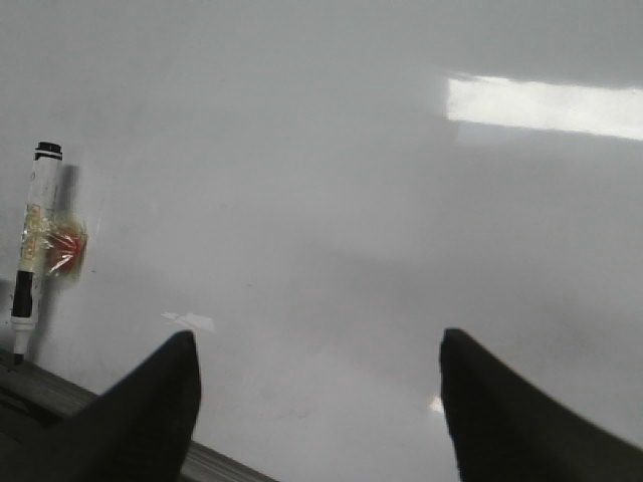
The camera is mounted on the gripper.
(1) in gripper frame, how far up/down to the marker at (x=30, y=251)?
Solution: The gripper should go 55 millimeters down.
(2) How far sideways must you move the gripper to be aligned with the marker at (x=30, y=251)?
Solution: For the marker at (x=30, y=251): 189 millimeters left.
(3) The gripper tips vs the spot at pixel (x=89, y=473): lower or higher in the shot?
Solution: The gripper tips are higher in the shot.
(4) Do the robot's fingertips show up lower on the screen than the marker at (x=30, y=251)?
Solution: Yes.
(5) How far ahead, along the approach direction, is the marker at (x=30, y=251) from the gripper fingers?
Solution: 201 millimeters ahead.
